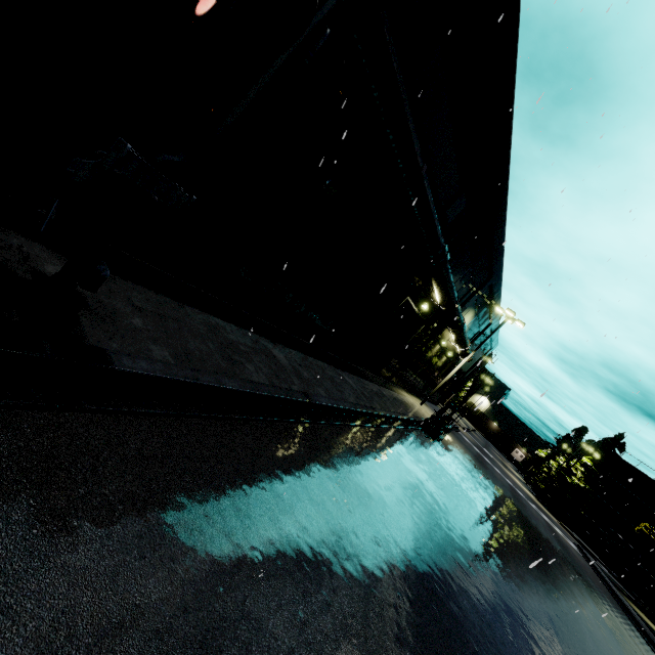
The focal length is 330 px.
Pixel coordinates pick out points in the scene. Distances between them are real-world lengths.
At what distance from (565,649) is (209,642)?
10.0 metres

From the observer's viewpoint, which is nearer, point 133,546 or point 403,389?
point 133,546

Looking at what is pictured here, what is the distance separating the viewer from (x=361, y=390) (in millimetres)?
13180

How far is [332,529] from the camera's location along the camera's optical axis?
4.71 meters

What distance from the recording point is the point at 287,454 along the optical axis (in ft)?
17.9

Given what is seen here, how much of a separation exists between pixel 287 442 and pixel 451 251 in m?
14.1

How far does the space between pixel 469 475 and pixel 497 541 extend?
7365 millimetres

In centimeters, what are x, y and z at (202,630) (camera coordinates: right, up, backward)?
(-95, -229, -247)

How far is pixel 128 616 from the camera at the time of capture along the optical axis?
2217mm

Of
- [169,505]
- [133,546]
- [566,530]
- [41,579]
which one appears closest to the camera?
[41,579]

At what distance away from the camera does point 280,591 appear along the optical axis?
327 centimetres

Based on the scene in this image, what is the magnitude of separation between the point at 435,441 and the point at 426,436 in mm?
1479

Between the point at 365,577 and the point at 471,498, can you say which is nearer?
the point at 365,577

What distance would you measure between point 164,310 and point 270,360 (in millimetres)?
2772

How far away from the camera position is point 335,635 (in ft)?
10.9

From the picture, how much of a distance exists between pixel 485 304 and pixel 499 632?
2387 cm

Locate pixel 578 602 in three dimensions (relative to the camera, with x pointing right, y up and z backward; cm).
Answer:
(1006, -1100, -1311)

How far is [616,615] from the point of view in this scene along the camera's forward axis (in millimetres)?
17453

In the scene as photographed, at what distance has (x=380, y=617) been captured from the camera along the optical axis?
4.01 metres

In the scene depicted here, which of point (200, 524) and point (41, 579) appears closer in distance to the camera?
point (41, 579)

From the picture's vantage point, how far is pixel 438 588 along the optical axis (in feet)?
18.5

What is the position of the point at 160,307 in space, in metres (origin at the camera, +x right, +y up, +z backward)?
(-2.89, 0.34, -5.65)

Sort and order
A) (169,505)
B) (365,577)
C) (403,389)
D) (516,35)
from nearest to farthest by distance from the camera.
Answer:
1. (169,505)
2. (365,577)
3. (516,35)
4. (403,389)
